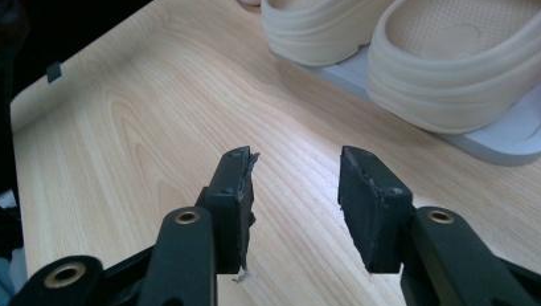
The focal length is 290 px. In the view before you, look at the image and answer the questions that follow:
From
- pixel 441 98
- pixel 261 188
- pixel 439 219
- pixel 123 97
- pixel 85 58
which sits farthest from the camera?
pixel 85 58

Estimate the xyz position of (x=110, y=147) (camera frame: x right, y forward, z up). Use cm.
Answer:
(-15.9, 28.5, 0.5)

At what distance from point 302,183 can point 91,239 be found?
176 mm

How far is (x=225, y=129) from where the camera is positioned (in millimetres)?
251

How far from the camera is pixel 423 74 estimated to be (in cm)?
14.6

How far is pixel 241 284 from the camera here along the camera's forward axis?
0.176 m

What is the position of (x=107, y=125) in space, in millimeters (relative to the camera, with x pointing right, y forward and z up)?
(-174, 307, 30)

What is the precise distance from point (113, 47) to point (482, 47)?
1.397 feet

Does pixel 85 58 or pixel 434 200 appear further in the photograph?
pixel 85 58

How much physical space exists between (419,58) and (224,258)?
0.443 ft

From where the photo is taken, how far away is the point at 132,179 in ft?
0.828

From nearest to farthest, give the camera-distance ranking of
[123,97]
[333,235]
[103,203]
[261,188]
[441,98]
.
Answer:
[441,98]
[333,235]
[261,188]
[103,203]
[123,97]

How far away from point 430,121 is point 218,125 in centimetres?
16.6

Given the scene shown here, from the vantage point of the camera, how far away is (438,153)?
18.2 centimetres

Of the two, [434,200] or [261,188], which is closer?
[434,200]

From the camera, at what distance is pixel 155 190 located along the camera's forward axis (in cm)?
23.8

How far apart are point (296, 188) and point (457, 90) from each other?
0.110 metres

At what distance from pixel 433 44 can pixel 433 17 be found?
2.1cm

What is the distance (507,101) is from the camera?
15.7 centimetres

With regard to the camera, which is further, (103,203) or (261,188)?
(103,203)

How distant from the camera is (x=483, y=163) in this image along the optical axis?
17.0 cm

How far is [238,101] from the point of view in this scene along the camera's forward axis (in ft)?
0.867

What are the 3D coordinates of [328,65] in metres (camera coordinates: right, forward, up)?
(0.048, 0.237, 0.072)
